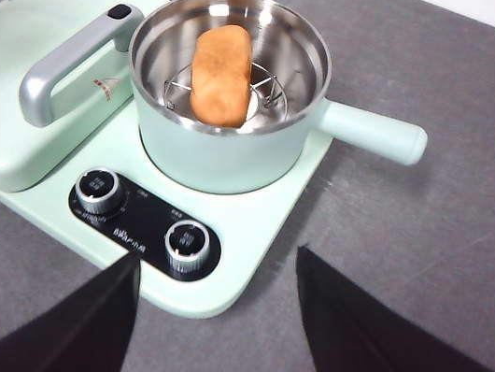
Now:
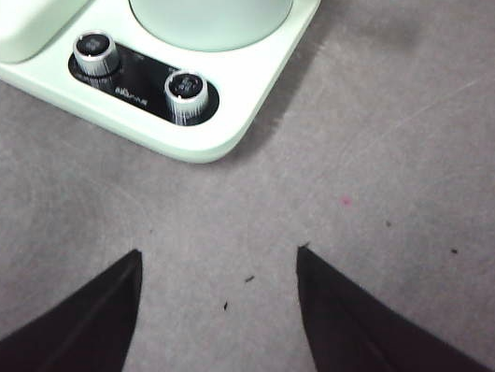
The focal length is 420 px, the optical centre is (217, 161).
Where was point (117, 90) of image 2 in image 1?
[115, 232]
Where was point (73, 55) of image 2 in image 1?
[74, 189]
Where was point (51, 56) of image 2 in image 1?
[53, 184]
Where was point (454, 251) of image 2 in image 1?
out of view
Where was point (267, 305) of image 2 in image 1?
out of view
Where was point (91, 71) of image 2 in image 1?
[91, 209]
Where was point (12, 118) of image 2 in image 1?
[4, 237]
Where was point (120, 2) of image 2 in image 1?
[130, 130]
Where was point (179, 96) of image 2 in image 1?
[179, 251]
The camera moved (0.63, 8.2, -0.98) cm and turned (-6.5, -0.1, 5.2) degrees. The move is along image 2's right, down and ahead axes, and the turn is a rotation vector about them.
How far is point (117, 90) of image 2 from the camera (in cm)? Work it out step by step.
Same point in image 1: (115, 232)
Lens distortion: small
Without the rotation = (115, 232) rotated by (6.5, 0.1, -5.2) degrees = (122, 193)
Shift in y = 193 - 90 = 103 px
Pixels from centre = 193 - 161 = 32 px
Depth = (focal length · move down - pixels from centre · move ahead) / shift = (420 · 8.2 - 32 · (-0.98)) / 103 = (3444 - (-31.36)) / 103 = 3475.36 / 103 = 33.7 cm
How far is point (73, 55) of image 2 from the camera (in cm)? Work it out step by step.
Same point in image 1: (74, 189)
Lens distortion: small
Without the rotation = (74, 189) rotated by (6.5, 0.1, -5.2) degrees = (76, 154)
Shift in y = 154 - 55 = 99 px
Pixels from centre = 154 - 161 = -7 px
Depth = (focal length · move down - pixels from centre · move ahead) / shift = (420 · 8.2 - (-7) · (-0.98)) / 99 = (3444 - 6.86) / 99 = 3437.14 / 99 = 34.7 cm
